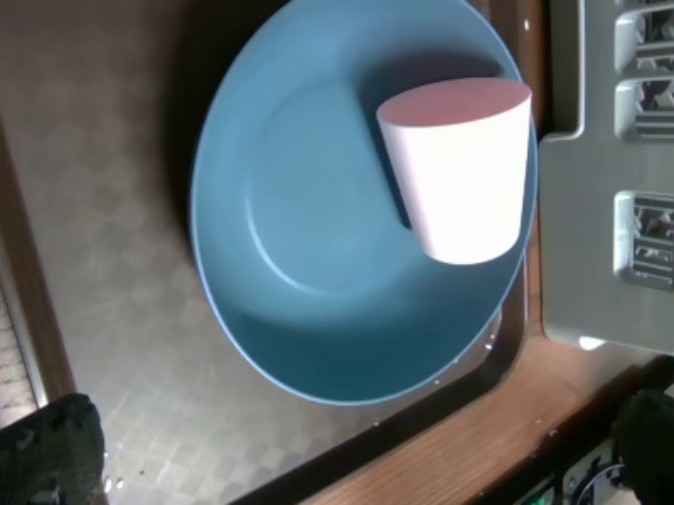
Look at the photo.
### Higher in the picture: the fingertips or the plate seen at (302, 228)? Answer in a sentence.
The plate seen at (302, 228) is higher in the picture.

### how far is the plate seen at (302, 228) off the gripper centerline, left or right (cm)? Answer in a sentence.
The lateral shift required before the jaws line up with the plate seen at (302, 228) is 2.8 cm left.

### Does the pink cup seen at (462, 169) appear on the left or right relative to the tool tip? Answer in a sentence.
In the photo, the pink cup seen at (462, 169) is found to the right of the gripper.

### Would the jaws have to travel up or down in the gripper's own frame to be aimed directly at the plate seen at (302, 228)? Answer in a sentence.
In gripper coordinates, the vertical direction toward the plate seen at (302, 228) is down.

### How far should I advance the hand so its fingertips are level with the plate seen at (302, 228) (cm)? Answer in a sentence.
The axial distance from the jaws to the plate seen at (302, 228) is 18.6 cm.

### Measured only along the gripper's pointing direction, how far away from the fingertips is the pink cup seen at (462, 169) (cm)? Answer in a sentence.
For the fingertips to be even with the pink cup seen at (462, 169), the arm must advance 17.3 cm.

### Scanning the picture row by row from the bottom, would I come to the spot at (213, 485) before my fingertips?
Yes.

